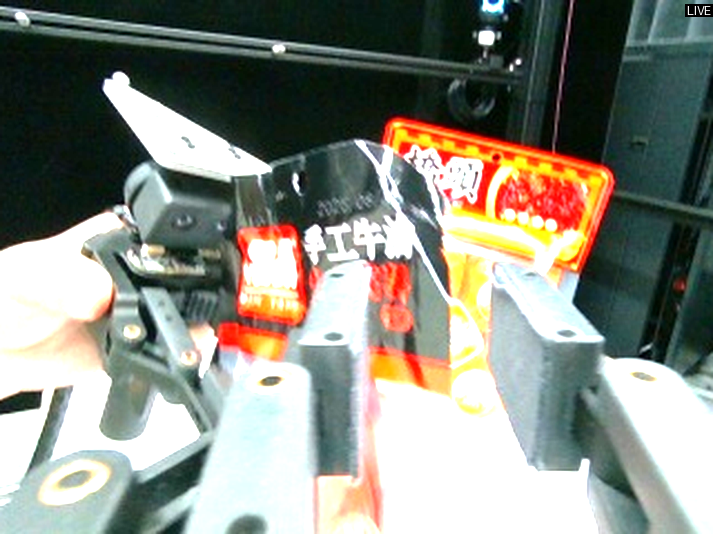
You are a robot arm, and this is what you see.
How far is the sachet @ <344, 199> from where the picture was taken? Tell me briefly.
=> 6.1 inches from the camera.
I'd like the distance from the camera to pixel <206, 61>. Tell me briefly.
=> Roughly 42.5 inches.
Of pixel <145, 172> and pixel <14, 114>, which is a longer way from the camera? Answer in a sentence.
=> I think pixel <14, 114>.
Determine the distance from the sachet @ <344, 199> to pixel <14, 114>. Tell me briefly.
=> ~42.1 inches
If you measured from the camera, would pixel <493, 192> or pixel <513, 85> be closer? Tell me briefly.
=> Pixel <493, 192>.
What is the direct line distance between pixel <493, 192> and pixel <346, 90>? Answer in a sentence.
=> They're about 37.4 inches apart.
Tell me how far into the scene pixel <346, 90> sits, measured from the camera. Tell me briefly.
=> Somewhere near 49.3 inches.
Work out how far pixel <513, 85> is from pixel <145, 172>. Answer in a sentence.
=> I'd say 57.2 inches.
